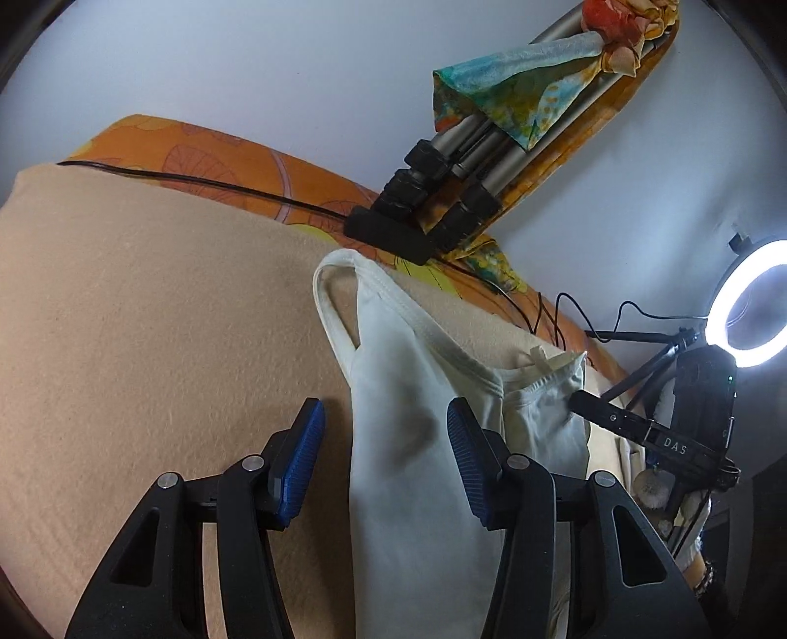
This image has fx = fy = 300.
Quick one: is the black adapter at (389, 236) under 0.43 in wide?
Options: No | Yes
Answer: No
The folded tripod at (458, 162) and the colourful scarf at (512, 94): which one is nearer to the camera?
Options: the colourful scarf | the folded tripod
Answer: the colourful scarf
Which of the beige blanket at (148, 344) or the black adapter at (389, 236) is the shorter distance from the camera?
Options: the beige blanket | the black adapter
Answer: the beige blanket
